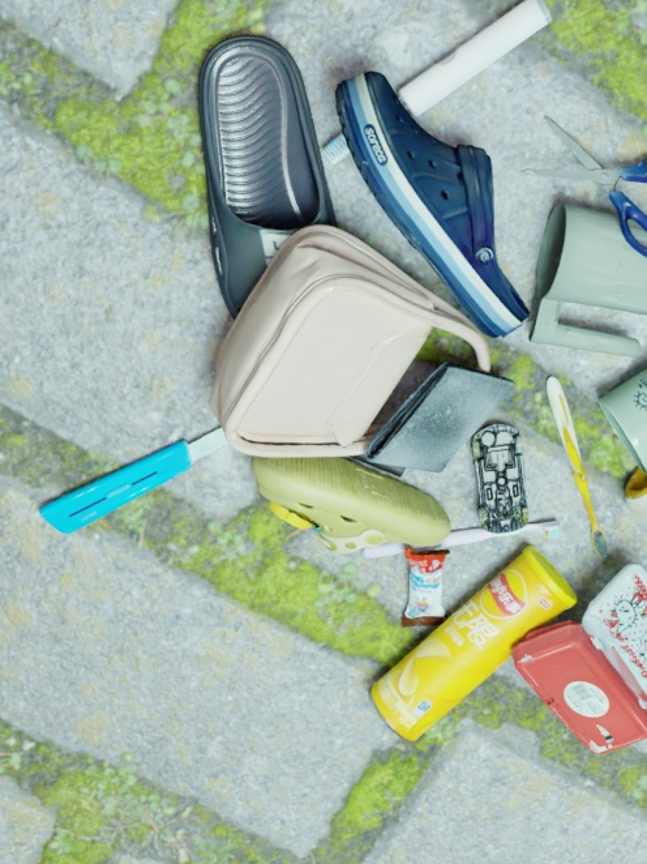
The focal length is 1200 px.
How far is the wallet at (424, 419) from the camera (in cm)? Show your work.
Edge pixels: (356, 460), (513, 383)
Real size across the view ≈ 15.4 cm
Size in pixels = √((513 - 356)² + (460 - 383)²) = 175 px
Distance = focal length × real size / size in pixels = 1200 × 15.4 / 175 = 105.6 cm
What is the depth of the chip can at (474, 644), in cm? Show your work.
Edge pixels: (384, 721), (556, 569)
Real size across the view ≈ 22.0 cm
Size in pixels = √((556 - 384)² + (721 - 569)²) = 230 px
Distance = focal length × real size / size in pixels = 1200 × 22.0 / 230 = 114.8 cm
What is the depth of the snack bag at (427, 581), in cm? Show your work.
Edge pixels: (426, 549), (423, 626)
Real size across the view ≈ 7.3 cm
Size in pixels = √((426 - 423)² + (626 - 549)²) = 77 px
Distance = focal length × real size / size in pixels = 1200 × 7.3 / 77 = 113.8 cm
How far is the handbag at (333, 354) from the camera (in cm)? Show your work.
Edge pixels: (215, 358), (490, 358)
Real size across the view ≈ 23.5 cm
Size in pixels = 490 - 215 = 275 px
Distance = focal length × real size / size in pixels = 1200 × 23.5 / 275 = 102.5 cm
